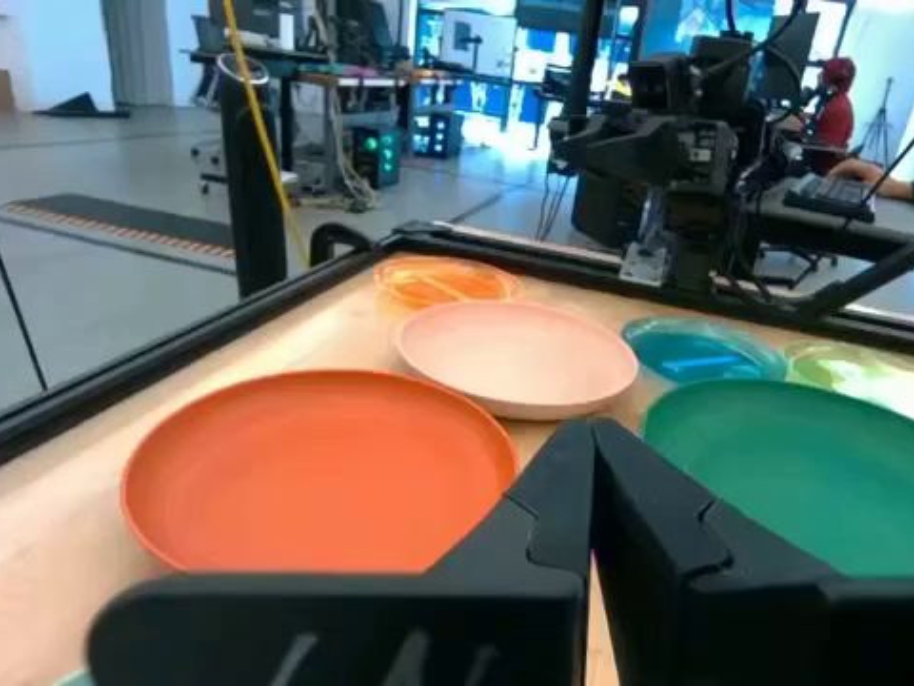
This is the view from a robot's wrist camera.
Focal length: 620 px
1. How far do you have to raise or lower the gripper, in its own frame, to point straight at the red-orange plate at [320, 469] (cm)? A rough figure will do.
down: 13
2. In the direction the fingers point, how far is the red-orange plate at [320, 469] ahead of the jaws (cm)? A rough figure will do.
22
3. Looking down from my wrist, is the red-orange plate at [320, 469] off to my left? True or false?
true
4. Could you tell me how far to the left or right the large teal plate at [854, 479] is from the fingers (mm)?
right: 214
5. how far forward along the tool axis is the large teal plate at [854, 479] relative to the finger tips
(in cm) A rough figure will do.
27
